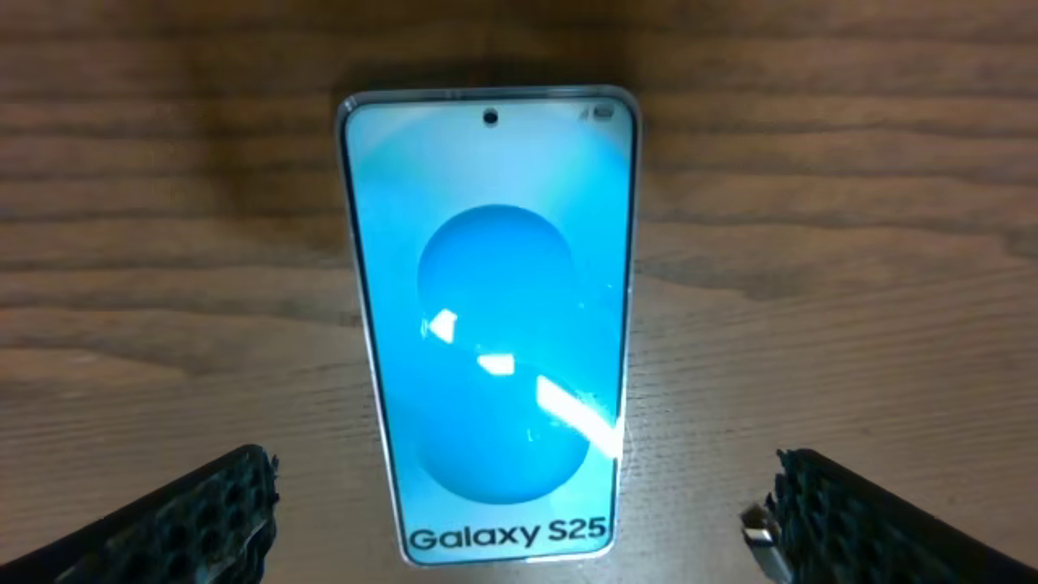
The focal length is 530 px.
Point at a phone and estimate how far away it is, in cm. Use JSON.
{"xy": [492, 171], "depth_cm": 12.5}
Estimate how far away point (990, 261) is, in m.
0.16
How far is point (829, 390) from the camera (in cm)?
16.9
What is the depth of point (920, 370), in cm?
17.0
